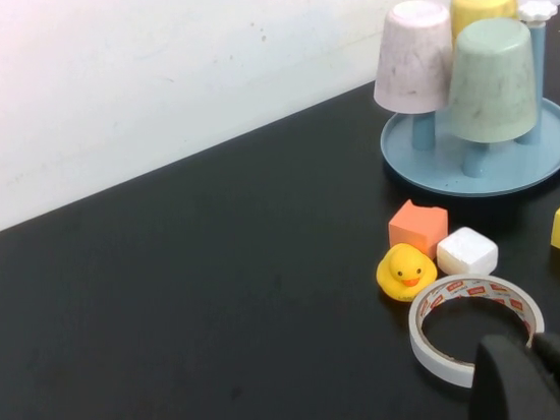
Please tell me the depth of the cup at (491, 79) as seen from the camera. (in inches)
20.4 in
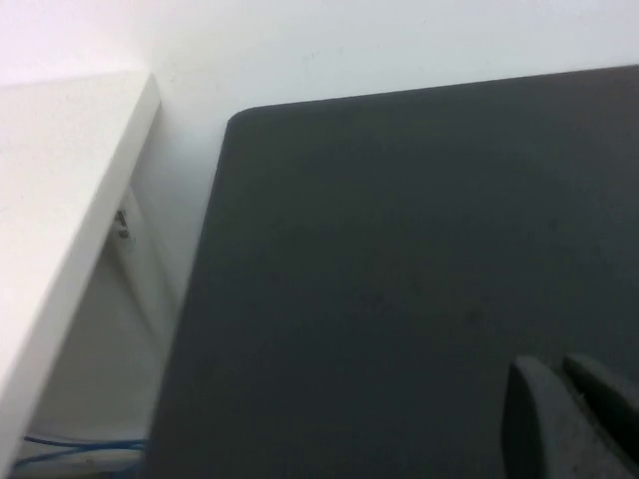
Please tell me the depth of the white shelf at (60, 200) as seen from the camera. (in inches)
17.1 in
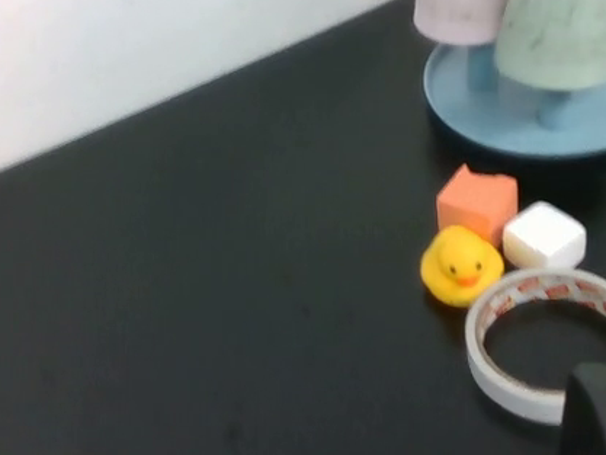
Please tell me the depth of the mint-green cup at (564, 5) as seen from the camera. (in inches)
21.1 in
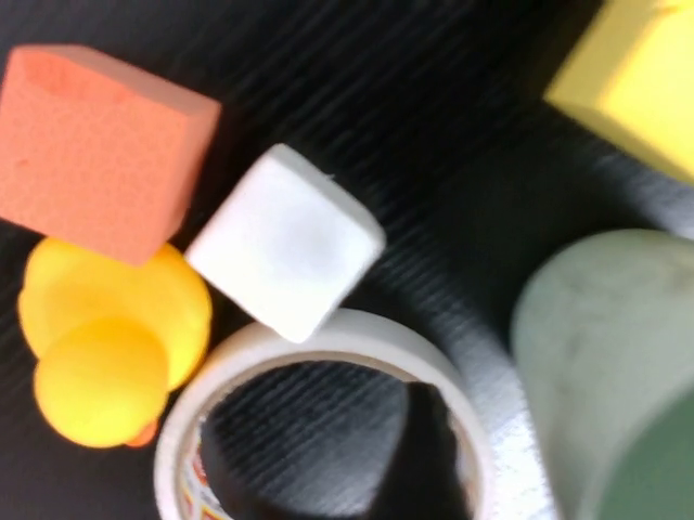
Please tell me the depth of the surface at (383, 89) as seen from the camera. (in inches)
6.3 in
